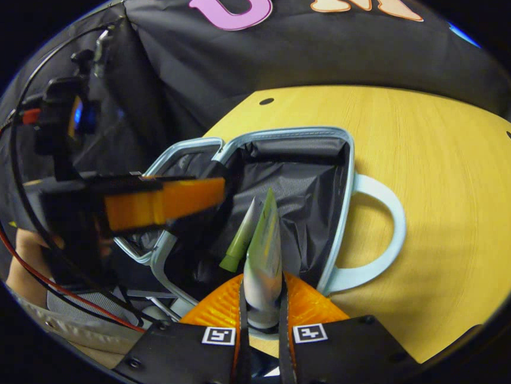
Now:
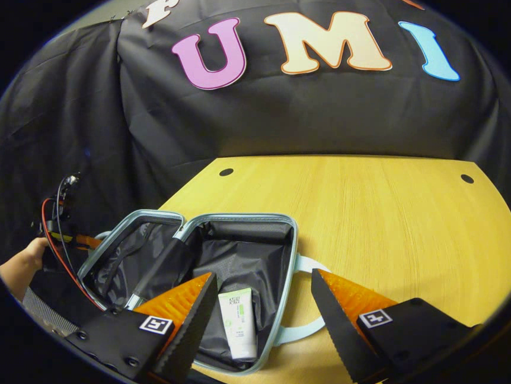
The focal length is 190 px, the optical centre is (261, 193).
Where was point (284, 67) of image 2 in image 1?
[314, 6]
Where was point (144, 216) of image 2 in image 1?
[182, 149]
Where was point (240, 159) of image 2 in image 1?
[279, 89]
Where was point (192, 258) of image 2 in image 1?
[233, 183]
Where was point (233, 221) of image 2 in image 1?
[279, 138]
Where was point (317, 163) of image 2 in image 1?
[364, 93]
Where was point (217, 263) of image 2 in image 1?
[260, 187]
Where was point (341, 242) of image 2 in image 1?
[398, 167]
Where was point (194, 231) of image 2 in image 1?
[234, 153]
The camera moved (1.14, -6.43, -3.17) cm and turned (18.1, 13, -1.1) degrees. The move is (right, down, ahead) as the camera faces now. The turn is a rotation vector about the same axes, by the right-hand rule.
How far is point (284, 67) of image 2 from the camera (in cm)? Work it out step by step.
Match in image 1: (314, 6)
Lens distortion: too large to triangulate
Estimated depth ~ 48.8 cm
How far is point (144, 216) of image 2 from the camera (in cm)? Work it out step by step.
Match in image 1: (182, 149)
Lens distortion: too large to triangulate
Estimated depth ~ 43.3 cm
